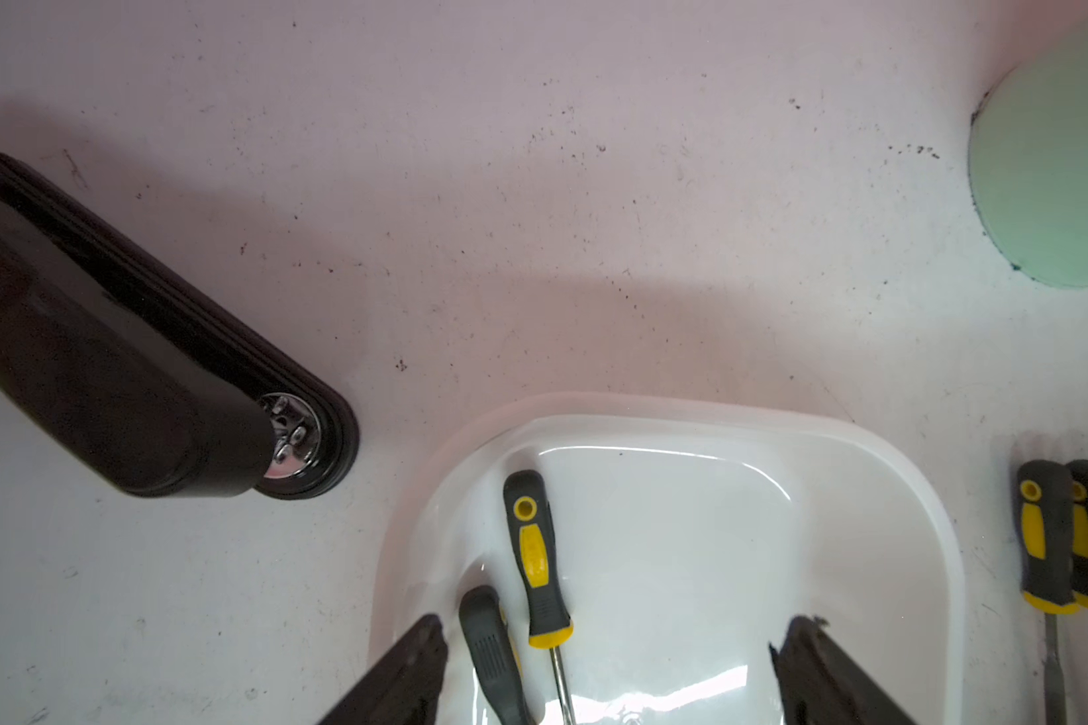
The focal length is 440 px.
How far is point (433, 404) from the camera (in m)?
0.18
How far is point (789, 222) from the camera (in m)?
0.20
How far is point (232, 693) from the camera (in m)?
0.17
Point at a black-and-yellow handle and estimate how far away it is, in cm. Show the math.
Location: (531, 528)
Edges: (521, 471), (553, 647)
Apparent size = √((553 − 521)² + (647 − 471)²) = 179 px
Real size ≈ 6.3 cm
Distance = focal length × real size / apparent size = 440 × 6.3 / 179 = 15.5 cm
